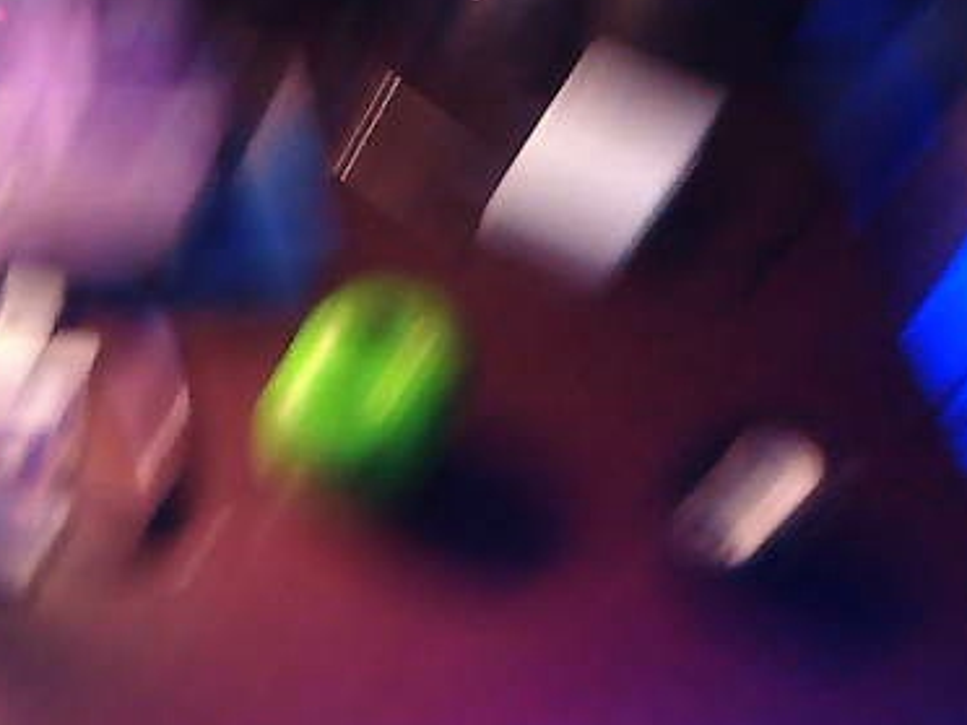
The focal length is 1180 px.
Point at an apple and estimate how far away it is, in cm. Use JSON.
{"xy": [365, 383], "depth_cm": 47.6}
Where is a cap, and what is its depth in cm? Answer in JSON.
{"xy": [755, 497], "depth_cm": 51.7}
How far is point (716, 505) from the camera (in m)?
0.531
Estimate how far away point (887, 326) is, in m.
0.607
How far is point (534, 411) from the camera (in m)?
0.559
